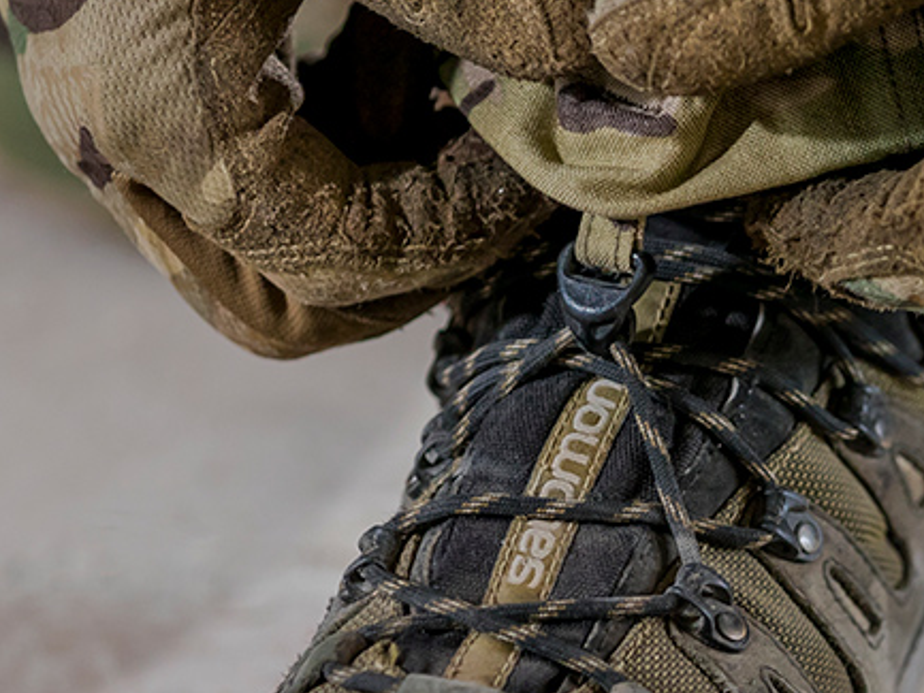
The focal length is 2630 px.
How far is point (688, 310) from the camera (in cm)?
55.7
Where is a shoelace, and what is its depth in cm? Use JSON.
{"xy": [651, 433], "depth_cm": 52.3}
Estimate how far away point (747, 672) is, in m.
0.510
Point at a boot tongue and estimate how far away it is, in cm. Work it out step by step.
Location: (570, 468)
Endpoints: (432, 672), (720, 303)
Span in pixels = sqrt((720 - 432)^2 + (672 - 303)^2) = 468 px
Physical span: about 9.3 cm
Distance from the camera = focal length * physical span / span in pixels = 2630 * 9.3 / 468 = 52.3 cm
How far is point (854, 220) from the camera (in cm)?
51.0
